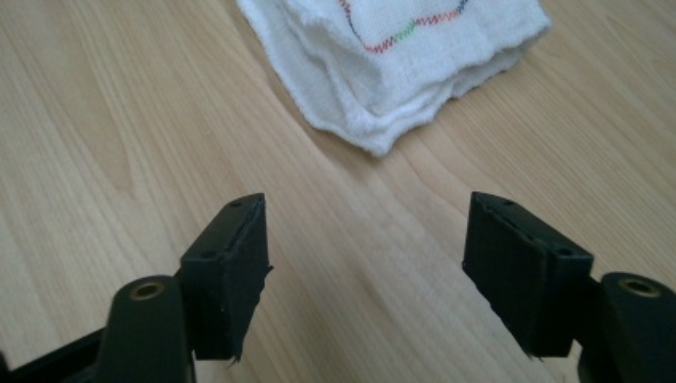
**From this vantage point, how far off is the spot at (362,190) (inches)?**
It's 5.9 in away.

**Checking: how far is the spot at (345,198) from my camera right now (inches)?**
Its depth is about 5.8 in.

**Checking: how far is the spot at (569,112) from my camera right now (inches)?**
That's 7.5 in.

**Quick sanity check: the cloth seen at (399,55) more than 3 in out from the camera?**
Yes

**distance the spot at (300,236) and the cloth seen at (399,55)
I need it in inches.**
Close to 3.7 in.

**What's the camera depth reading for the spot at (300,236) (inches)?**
Around 5.5 in.

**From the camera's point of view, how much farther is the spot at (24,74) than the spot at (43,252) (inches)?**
The gap is 0.9 in.

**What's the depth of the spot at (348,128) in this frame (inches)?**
I'd say 5.9 in.

